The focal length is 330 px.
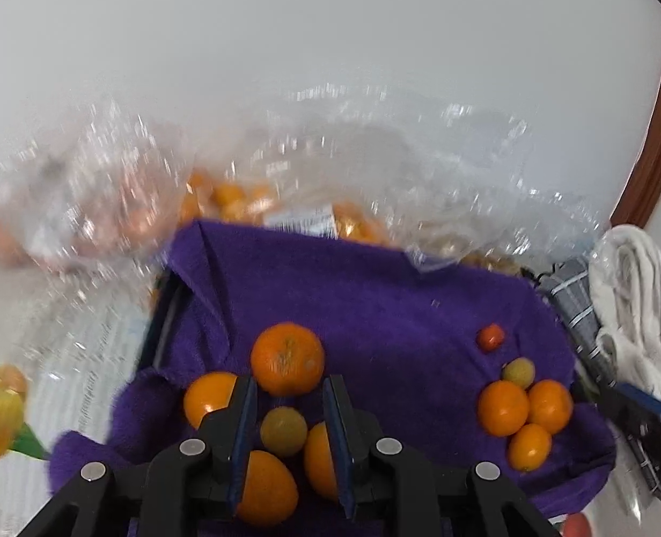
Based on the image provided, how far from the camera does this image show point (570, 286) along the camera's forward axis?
0.322 m

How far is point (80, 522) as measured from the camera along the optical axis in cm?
3.7

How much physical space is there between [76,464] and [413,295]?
258 mm

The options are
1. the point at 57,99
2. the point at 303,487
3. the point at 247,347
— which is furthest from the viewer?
the point at 57,99

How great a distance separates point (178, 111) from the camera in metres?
0.264

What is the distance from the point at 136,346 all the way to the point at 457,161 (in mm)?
313

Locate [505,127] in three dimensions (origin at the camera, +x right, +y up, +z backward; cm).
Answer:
(16.6, 13.3, -25.8)

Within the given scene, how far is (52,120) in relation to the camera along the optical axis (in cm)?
22.5

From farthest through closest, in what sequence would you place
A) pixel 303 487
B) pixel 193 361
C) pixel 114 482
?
pixel 193 361, pixel 303 487, pixel 114 482

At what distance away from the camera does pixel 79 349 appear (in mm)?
156

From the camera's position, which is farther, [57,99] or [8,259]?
[57,99]

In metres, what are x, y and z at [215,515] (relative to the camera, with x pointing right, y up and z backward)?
(-0.026, -0.058, -0.058)

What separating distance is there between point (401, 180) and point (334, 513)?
263 millimetres

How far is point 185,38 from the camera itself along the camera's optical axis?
0.223 metres

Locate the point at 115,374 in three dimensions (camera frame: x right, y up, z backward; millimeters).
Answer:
(-123, -60, -154)

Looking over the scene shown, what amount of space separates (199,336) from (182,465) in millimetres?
121

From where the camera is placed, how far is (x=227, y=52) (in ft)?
0.795

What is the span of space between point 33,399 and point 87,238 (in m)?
0.114

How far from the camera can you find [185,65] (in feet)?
0.785

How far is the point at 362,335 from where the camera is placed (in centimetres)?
22.8

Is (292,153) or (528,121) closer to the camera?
(292,153)

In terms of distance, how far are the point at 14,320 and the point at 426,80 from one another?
0.417 meters

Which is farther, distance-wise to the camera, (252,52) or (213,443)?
(252,52)
